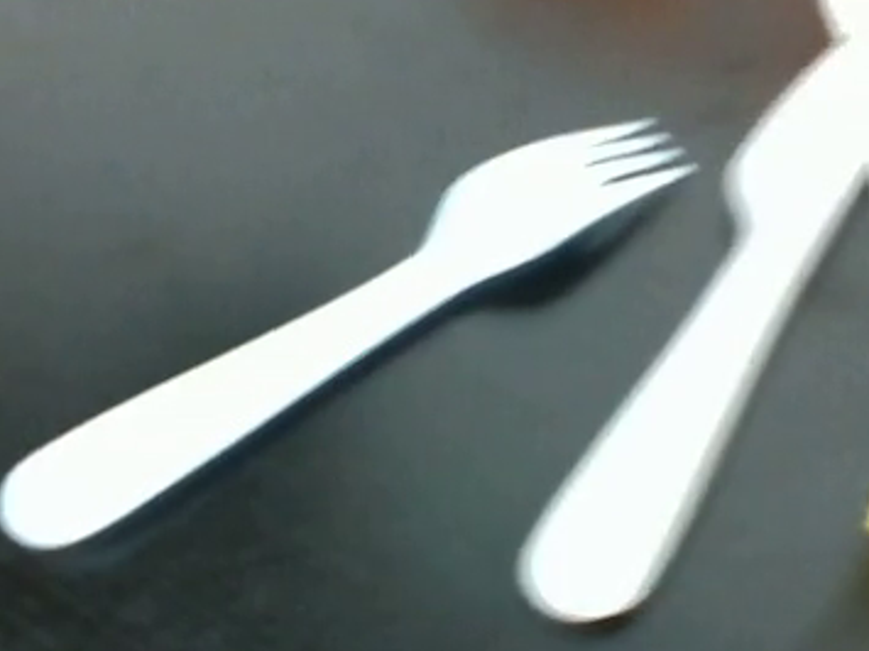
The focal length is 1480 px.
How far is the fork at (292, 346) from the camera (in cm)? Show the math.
True size: about 16.0 cm
Edges: (2, 524), (656, 126)
Size in pixels = sqrt((656 - 2)^2 + (524 - 126)^2) = 766 px
Depth = focal length * true size / size in pixels = 1480 * 16.0 / 766 = 30.9 cm
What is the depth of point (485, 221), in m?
0.302
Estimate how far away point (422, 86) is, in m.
0.327
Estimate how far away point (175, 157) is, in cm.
32.1
